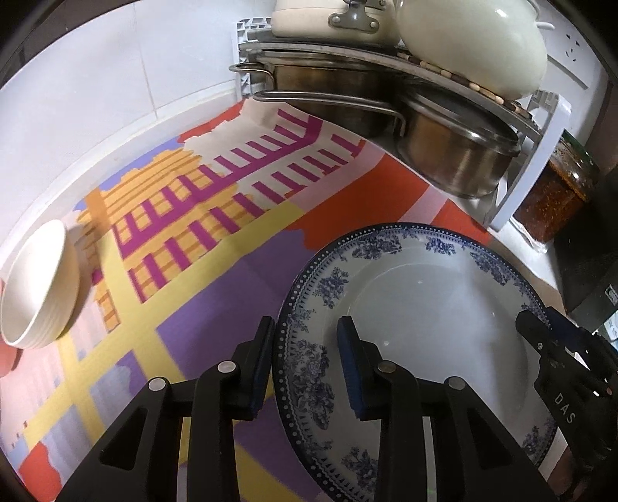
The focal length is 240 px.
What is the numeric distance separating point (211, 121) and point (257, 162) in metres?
0.144

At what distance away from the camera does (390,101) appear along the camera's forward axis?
0.220 m

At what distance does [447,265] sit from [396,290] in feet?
0.168

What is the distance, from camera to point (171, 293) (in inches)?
6.03

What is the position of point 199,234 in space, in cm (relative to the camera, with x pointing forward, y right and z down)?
(18.4, -8.9, -2.3)

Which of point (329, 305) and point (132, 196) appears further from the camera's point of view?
point (132, 196)

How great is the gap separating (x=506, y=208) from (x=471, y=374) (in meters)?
0.147

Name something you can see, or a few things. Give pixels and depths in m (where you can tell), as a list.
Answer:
- plate (424, 308): 0.137 m
- bowl (38, 285)
- mat (201, 262): 0.168 m

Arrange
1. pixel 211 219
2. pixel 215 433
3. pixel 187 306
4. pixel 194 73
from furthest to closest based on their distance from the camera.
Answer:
pixel 194 73
pixel 211 219
pixel 187 306
pixel 215 433

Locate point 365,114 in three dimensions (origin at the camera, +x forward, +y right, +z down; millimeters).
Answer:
(235, 70, -175)

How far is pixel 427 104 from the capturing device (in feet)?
0.546

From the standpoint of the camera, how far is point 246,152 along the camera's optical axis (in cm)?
25.1

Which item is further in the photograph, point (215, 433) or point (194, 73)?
point (194, 73)

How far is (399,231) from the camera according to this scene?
161mm

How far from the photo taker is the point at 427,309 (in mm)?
137

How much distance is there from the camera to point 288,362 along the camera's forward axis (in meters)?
0.102

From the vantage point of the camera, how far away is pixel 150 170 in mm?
232

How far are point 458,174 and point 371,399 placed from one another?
240 millimetres
